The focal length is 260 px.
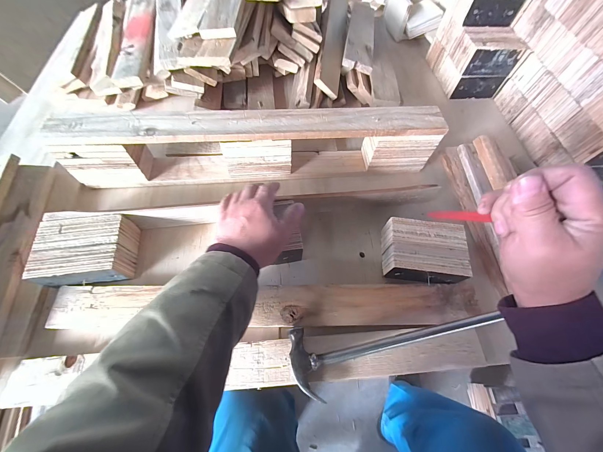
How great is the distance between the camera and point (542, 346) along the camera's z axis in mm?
264

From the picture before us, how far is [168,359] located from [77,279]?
29.2 centimetres

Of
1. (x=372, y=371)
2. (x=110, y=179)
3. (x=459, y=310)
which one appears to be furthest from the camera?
(x=110, y=179)

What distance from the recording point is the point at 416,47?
2.596ft

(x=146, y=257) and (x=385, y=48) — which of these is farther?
(x=385, y=48)

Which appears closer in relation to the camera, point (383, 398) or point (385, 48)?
point (385, 48)

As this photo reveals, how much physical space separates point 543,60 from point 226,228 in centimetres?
74.0

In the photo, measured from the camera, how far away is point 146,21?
579 millimetres

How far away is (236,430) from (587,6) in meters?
0.96

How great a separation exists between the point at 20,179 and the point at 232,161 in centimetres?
38.4

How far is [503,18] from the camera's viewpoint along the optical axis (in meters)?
0.60

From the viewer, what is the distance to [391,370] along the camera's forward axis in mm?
372

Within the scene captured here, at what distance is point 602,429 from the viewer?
206 millimetres

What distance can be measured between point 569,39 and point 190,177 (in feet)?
2.58

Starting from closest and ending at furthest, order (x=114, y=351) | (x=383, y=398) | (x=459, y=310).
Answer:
(x=114, y=351)
(x=459, y=310)
(x=383, y=398)

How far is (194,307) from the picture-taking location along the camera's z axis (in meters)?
0.25

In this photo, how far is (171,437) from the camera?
0.651 feet

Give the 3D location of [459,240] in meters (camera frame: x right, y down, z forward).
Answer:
(0.254, 0.023, 0.421)

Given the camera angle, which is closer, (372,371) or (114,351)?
(114,351)

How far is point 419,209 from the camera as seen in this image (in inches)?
20.02

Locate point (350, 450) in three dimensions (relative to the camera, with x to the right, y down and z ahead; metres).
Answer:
(0.157, 0.724, 0.843)

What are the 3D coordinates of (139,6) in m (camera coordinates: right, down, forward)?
(-0.383, -0.519, 0.616)

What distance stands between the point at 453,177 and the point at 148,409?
1.933 feet
